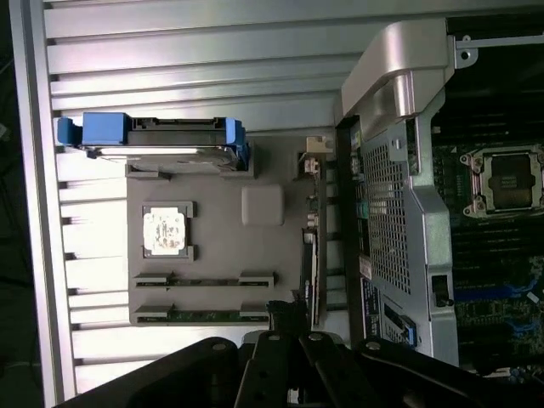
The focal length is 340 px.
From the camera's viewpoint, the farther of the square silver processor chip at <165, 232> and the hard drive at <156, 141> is the square silver processor chip.
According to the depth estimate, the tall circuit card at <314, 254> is 292 millimetres from the camera.
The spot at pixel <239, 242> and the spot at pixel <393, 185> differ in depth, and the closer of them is the spot at pixel <393, 185>.
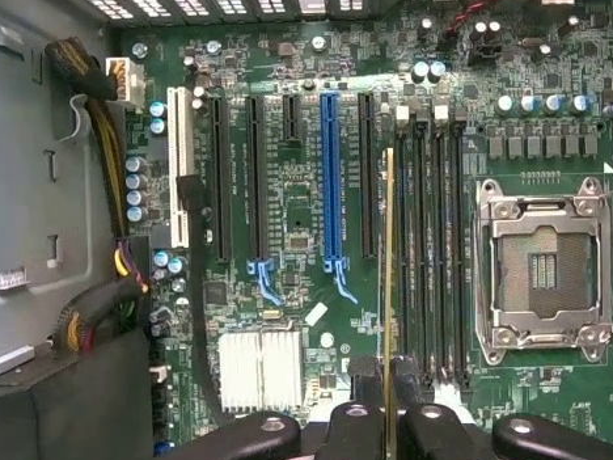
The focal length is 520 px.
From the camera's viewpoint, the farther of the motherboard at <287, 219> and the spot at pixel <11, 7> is the motherboard at <287, 219>.
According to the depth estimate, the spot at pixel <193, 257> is 283 millimetres from the camera.
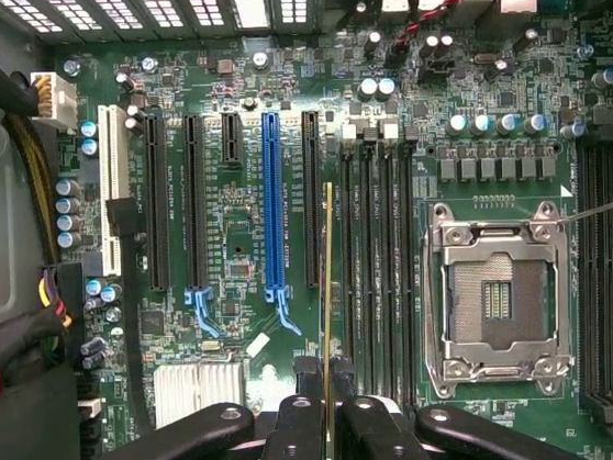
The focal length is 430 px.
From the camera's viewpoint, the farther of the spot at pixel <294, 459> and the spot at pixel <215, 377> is the spot at pixel <215, 377>.
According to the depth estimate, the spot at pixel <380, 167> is 226 millimetres from the camera.
